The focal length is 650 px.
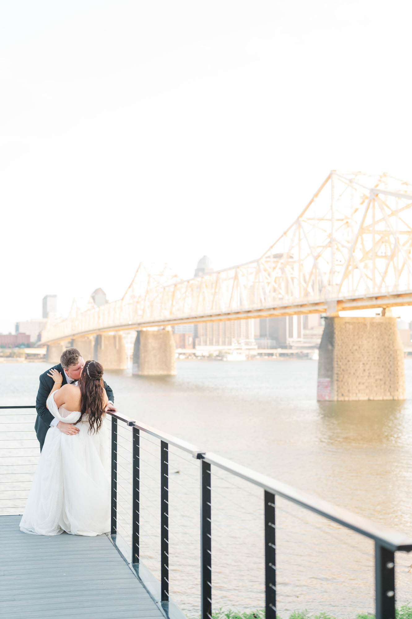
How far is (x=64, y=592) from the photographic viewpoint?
382 cm

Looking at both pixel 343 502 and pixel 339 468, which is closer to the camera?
pixel 343 502

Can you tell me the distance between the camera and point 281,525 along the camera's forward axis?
11.4m

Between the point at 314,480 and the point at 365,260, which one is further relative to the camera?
the point at 365,260

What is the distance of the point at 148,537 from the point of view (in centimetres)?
1109

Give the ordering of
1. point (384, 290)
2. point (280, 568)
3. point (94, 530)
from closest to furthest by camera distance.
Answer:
point (94, 530)
point (280, 568)
point (384, 290)

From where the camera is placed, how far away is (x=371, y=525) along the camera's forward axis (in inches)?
71.2

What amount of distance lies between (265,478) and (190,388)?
5045 centimetres

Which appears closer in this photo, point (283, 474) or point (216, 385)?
point (283, 474)

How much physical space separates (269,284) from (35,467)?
42726 millimetres

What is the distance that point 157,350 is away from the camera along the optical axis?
74.8 metres

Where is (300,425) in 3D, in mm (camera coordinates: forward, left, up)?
(27969, -4062, -4985)

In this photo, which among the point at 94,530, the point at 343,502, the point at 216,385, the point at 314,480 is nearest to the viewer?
the point at 94,530

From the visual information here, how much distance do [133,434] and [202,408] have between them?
1243 inches

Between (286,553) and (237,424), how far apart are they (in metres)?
18.9

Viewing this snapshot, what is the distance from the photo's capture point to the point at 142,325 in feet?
243

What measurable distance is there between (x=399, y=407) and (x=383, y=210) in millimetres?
13739

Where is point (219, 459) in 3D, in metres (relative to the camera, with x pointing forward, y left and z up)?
(3.15, -0.07, -0.72)

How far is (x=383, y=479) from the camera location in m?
16.7

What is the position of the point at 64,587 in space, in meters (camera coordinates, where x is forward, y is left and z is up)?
(3.90, 0.85, -1.67)

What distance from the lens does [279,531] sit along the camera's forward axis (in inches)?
439

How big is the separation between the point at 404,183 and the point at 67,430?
42069 millimetres

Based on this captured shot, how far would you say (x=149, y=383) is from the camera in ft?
194
